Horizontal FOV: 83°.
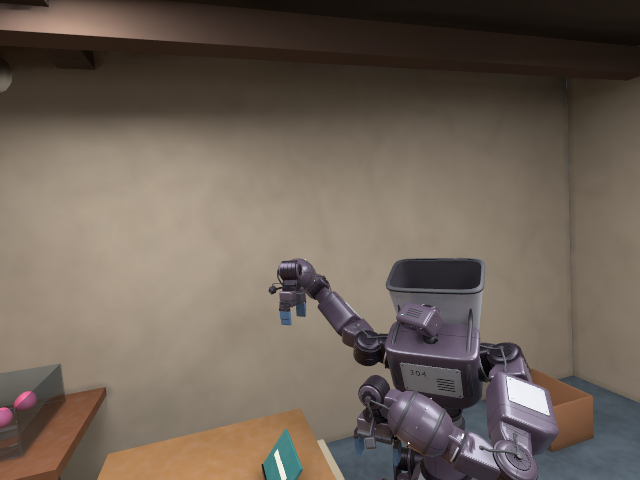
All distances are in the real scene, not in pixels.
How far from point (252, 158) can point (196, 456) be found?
5.481ft

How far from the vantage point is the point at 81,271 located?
82.01 inches

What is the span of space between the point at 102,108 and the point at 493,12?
2.281m

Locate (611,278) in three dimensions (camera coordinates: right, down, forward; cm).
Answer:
(236.8, 31.3, 292.0)

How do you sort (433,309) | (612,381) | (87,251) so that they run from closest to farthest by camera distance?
(433,309), (87,251), (612,381)

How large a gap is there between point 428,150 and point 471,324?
1.814 m

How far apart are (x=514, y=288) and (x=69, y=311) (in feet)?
10.673

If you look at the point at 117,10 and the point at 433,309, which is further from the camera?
the point at 117,10

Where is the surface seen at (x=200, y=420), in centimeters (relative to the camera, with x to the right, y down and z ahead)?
(-77.3, 116.8, 232.6)

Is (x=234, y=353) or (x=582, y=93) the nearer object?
(x=234, y=353)

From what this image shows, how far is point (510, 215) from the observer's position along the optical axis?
300.7 cm

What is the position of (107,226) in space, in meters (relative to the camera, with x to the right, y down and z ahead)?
(-1.249, -0.079, 2.112)

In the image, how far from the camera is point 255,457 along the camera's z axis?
135.7cm

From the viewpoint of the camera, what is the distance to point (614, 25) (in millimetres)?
2265

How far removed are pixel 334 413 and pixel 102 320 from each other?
166.9 centimetres

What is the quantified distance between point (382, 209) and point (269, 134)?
0.963m

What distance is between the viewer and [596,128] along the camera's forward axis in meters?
2.923

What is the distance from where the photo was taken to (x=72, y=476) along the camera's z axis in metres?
2.120

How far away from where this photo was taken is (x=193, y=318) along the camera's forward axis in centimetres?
228.2

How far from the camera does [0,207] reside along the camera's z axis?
6.407ft

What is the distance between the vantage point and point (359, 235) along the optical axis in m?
2.601

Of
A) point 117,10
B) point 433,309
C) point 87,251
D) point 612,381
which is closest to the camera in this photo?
point 433,309
